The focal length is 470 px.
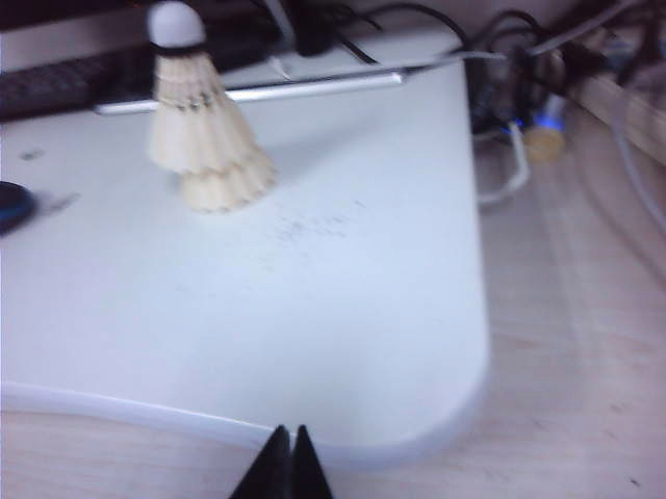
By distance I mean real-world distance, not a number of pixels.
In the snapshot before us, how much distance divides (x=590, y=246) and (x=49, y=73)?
57.5 cm

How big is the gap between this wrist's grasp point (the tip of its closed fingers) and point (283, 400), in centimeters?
8.8

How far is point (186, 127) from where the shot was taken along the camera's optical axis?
270 mm

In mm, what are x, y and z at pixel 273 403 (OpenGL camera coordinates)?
(-25, -59, -180)

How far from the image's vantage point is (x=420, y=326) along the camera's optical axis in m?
0.195

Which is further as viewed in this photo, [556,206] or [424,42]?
[424,42]

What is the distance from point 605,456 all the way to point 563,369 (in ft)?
0.145

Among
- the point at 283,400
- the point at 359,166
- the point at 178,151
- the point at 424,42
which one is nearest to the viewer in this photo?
the point at 283,400

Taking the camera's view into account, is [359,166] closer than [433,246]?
No

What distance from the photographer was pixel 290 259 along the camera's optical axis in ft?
0.805

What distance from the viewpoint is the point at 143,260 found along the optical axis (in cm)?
26.9

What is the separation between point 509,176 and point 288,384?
0.256 meters

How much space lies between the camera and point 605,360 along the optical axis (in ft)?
0.761

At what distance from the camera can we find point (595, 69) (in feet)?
1.292

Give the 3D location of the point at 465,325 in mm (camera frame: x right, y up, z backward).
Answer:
(51, -32, -192)

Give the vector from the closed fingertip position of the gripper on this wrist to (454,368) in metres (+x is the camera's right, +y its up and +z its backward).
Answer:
(0.052, -0.008, -0.082)

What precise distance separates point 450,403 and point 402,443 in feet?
0.071

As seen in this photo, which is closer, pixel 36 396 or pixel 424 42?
pixel 36 396

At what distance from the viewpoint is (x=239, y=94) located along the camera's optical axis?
43.4 cm

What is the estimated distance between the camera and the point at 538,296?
270 mm

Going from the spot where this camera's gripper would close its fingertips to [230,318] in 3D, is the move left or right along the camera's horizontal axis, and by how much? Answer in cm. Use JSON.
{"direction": "left", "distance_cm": 4.2}

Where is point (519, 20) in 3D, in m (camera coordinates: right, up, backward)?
(0.182, 0.230, -0.479)

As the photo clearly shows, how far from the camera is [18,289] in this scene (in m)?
0.270

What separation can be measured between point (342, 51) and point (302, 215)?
282 millimetres

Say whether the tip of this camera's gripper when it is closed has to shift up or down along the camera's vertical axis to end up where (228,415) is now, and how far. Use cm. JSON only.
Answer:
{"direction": "down", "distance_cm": 2.6}

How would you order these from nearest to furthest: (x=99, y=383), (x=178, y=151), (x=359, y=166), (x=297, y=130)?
(x=99, y=383) → (x=178, y=151) → (x=359, y=166) → (x=297, y=130)

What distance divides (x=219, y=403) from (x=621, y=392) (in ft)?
0.589
